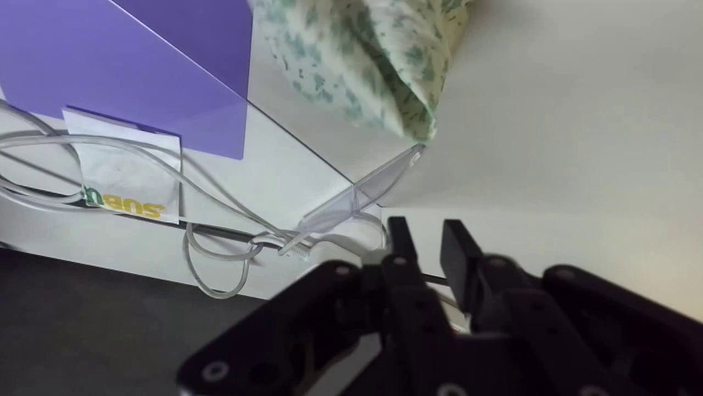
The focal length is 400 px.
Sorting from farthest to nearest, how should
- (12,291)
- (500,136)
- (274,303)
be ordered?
(12,291) → (500,136) → (274,303)

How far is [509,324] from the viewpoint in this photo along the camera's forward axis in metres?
0.098

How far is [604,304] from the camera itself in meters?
0.107

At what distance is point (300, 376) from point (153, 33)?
1.277 ft

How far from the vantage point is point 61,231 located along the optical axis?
612mm

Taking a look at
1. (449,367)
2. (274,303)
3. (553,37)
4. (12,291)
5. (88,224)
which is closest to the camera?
(449,367)

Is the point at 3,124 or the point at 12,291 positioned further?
the point at 12,291

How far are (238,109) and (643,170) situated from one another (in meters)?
0.464

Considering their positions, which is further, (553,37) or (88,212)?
(88,212)

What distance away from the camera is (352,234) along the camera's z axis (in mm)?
570

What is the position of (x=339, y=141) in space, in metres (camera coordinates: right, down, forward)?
(-0.016, -0.067, 0.457)

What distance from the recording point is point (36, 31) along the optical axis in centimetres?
38.6

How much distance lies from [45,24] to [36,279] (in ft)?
1.514

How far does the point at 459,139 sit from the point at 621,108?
160 millimetres

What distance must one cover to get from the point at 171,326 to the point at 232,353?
66.1 cm

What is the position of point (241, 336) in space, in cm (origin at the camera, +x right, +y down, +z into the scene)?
(-2.6, 3.1, 9.2)

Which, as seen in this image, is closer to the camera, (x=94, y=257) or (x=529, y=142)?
(x=529, y=142)

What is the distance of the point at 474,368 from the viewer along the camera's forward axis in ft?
0.264

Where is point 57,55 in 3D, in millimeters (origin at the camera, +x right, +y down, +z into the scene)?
(-295, -144, 403)

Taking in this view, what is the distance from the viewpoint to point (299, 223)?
55.3cm

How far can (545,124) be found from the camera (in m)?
0.427

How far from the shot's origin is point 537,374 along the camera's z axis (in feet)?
0.264

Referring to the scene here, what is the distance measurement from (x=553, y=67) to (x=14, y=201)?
2.228ft
